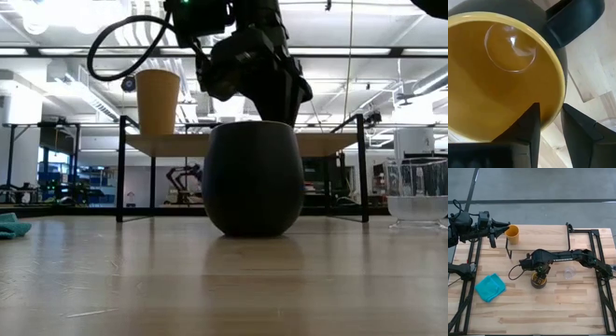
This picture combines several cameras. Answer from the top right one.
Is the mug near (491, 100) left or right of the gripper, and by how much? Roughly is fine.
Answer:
Just about 6 cm to the left.
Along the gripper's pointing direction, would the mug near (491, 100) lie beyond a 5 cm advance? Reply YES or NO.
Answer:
NO
